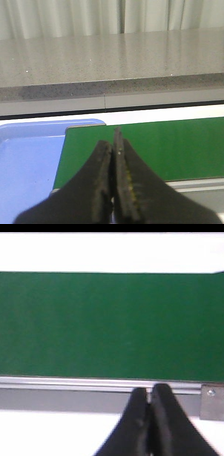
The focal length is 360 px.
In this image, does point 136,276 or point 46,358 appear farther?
point 136,276

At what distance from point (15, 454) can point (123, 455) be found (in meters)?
0.336

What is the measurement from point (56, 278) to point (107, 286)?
6.3cm

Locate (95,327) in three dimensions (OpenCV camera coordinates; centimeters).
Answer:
(-1.7, -1.7, 38.2)

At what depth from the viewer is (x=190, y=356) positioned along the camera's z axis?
344 mm

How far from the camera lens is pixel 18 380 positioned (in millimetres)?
362

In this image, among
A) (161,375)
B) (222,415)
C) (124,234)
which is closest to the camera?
(161,375)

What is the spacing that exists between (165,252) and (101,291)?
0.590 ft

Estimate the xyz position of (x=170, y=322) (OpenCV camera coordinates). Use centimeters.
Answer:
(6.0, -2.2, 37.2)

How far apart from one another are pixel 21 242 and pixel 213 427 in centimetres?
41.5

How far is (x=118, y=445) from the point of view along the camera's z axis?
0.082 meters

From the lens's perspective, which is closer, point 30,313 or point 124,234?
point 30,313

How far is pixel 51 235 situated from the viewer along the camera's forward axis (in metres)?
0.597

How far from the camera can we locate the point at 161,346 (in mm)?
356

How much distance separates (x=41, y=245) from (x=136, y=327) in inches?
11.38

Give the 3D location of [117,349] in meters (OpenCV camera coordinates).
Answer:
(0.006, 0.005, 0.362)

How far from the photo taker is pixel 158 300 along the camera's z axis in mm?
391

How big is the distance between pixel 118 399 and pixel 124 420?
1.038ft

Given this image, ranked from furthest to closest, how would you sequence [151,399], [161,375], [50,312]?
[50,312], [161,375], [151,399]

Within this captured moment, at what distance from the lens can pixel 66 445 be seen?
0.386m

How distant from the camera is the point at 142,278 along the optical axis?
1.354ft

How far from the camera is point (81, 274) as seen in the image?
0.430 meters

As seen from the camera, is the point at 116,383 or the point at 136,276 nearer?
the point at 116,383
